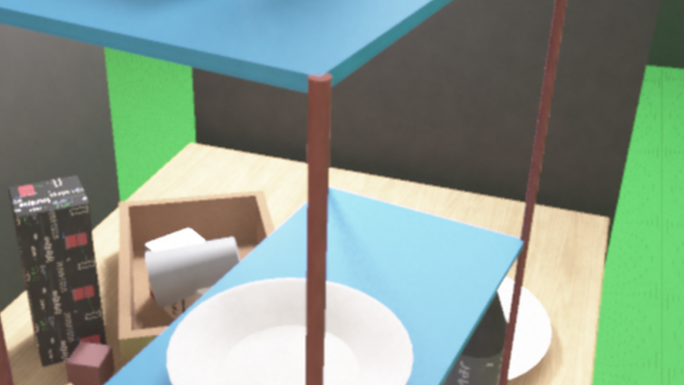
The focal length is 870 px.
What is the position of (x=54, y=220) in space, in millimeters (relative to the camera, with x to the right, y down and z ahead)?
(-308, 30, 932)

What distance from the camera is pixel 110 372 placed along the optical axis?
995 millimetres

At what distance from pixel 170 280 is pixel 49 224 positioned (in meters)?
0.149

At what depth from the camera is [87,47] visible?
4.792 ft

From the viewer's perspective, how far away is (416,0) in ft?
1.265

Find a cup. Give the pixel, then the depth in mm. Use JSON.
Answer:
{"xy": [190, 268], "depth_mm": 1000}

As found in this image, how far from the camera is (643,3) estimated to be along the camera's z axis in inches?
48.13

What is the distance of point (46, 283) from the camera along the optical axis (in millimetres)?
962

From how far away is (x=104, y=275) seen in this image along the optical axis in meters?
1.174

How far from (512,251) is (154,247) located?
1.714 feet

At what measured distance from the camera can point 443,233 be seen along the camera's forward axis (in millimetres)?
748

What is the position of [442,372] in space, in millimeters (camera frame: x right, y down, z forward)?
(68, 122, 591)

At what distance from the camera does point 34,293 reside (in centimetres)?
96.2
